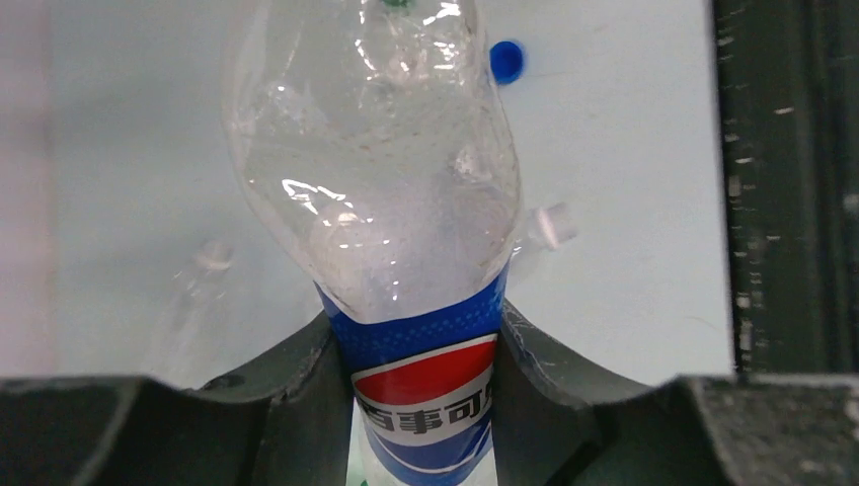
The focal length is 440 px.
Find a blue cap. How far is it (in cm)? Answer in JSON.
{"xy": [505, 53], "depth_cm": 34.2}
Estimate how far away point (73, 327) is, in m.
0.518
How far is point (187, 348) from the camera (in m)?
0.452
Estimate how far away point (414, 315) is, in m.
0.089
